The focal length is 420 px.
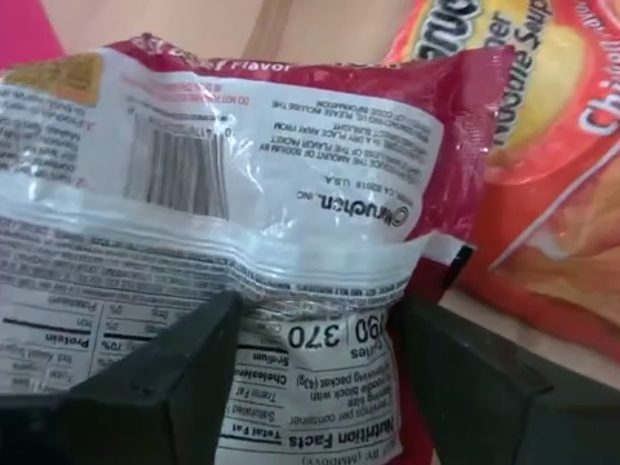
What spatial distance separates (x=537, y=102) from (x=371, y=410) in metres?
0.094

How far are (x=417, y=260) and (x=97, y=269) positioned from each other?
0.243 ft

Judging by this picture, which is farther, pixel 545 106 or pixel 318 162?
pixel 545 106

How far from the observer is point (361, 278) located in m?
0.095

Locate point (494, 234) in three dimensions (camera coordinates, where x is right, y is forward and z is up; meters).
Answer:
(0.048, 0.113, -0.001)

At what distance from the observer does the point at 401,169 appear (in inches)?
3.84

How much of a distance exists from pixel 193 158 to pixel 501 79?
7.9 centimetres

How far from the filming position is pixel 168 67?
98mm

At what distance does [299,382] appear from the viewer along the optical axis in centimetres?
9.8

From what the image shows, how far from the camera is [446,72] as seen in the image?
0.106m

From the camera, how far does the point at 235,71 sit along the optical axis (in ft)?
0.325

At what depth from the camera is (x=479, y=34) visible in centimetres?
12.8

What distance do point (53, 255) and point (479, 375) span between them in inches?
3.53

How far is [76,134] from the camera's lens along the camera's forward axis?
88mm

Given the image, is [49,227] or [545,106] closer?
[49,227]

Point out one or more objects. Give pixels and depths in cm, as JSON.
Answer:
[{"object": "red packet", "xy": [198, 194], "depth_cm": 9.5}]

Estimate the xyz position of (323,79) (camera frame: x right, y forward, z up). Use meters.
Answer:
(0.003, 0.099, 0.036)
